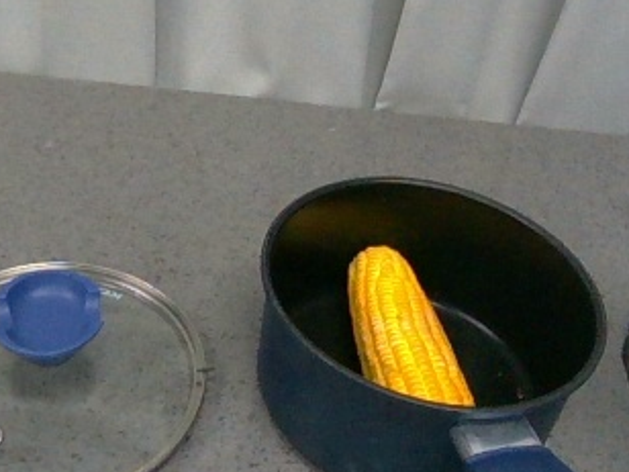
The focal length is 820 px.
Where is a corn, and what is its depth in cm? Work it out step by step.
Position in the image: (405, 354)
Edge pixels: (359, 352), (438, 318)
Size in pixels = √((438 − 359)² + (352 − 318)²) = 86 px
True size ≈ 4.6 cm
Distance = focal length × true size ÷ size in pixels = 820 × 4.6 ÷ 86 = 43.9 cm
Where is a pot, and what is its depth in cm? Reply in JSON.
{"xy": [519, 307], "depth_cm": 46.7}
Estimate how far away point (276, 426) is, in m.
0.426
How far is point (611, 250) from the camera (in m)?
0.585
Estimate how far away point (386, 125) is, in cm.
70.8
